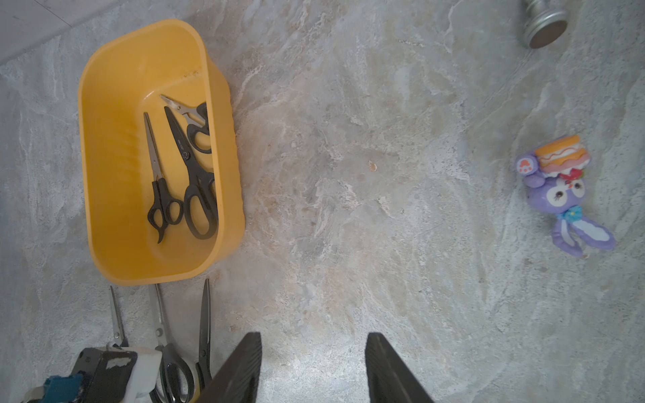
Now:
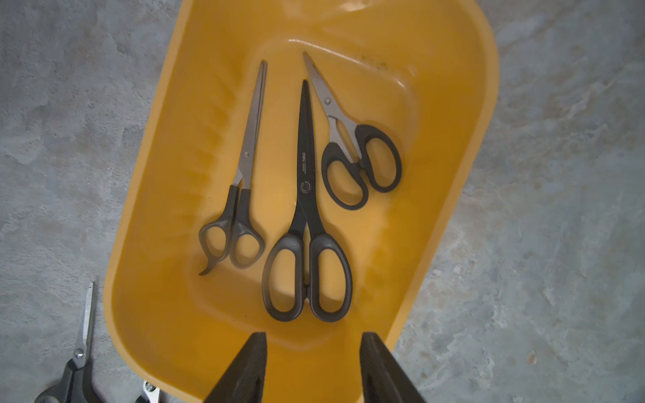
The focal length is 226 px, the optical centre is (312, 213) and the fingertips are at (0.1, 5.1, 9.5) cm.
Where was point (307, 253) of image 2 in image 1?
[204, 191]
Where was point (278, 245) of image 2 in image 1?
[188, 197]
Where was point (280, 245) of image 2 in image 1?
[188, 196]
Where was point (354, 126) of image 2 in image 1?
[195, 110]
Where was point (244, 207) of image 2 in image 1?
[164, 189]
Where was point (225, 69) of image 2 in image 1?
[125, 127]
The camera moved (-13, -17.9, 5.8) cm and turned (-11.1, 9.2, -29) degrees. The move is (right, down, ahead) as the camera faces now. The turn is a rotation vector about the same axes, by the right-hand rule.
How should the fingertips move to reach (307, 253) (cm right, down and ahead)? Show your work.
In image 1: (204, 191)
Lens distortion: small
With the camera's turn undone = (204, 191) rotated by (11.1, -9.2, 29) degrees = (189, 74)
Parallax in y = 74 - 253 = -179 px
Pixels from centre = 74 - 213 = -139 px
Depth = (focal length * move down - pixels from centre * move ahead) / parallax = (226 * (-17.9) - (-139) * 5.8) / (-179) = (-4045.4 - (-806.2)) / (-179) = -3239.2 / (-179) = 18.1 cm
Right of the camera ~ -0.4 cm
Down from the camera ~ 3.0 cm
From the fingertips = (right, down, depth) - fingertips = (-0.4, 3.0, 18.1) - (0.1, 5.1, 9.5) = (-0.5, -2.1, 8.6) cm
Between the fingers? no
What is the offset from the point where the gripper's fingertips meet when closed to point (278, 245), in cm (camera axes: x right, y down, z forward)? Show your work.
In image 1: (188, 197)
Lens distortion: small
With the camera's turn undone = (188, 197) rotated by (11.1, -9.2, 29) degrees = (168, 70)
Parallax in y = 70 - 245 = -175 px
Pixels from centre = 70 - 213 = -143 px
Depth = (focal length * move down - pixels from centre * move ahead) / parallax = (226 * (-17.9) - (-143) * 5.8) / (-175) = (-4045.4 - (-829.4)) / (-175) = -3216 / (-175) = 18.4 cm
Right of the camera = (x - centre x) * depth / focal length = (278 - 312) * 18.4 / 226 = -2.8 cm
Down from the camera = (y - centre y) * depth / focal length = (245 - 213) * 18.4 / 226 = 2.6 cm
From the fingertips = (right, down, depth) - fingertips = (-2.8, 2.6, 18.4) - (0.1, 5.1, 9.5) = (-2.9, -2.5, 8.9) cm
Between the fingers? no
